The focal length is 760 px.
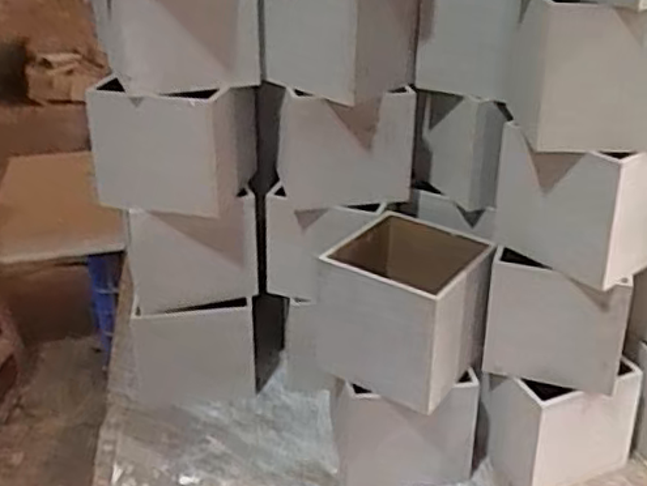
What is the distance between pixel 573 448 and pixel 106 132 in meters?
0.487

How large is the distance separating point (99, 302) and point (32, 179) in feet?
1.243

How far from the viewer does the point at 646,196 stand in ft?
1.825

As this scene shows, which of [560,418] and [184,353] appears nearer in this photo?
[560,418]

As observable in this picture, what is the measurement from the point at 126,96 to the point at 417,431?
377 mm

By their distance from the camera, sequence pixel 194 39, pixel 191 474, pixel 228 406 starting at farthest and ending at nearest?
pixel 228 406, pixel 191 474, pixel 194 39

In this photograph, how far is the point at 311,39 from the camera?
25.18 inches

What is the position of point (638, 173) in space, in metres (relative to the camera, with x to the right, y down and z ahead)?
(0.233, -0.051, 0.536)

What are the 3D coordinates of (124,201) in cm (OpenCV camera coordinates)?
(-17.6, -3.8, 70.2)

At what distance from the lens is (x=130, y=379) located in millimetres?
813

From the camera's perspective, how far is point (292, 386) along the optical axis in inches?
32.33

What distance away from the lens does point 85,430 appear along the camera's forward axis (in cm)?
179.5

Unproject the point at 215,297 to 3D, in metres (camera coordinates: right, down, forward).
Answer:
(-0.102, 0.051, 0.751)

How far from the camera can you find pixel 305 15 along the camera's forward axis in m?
0.635

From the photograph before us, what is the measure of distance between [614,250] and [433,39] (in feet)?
0.792

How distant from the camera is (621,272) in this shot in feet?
1.886

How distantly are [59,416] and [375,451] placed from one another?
1336 mm

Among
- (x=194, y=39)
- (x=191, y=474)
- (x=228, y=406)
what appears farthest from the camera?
(x=228, y=406)

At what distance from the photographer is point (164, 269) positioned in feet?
2.406

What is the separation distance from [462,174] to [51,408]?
4.655 ft

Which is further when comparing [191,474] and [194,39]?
[191,474]

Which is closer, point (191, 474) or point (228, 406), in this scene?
point (191, 474)

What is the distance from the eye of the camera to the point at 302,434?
2.466 ft
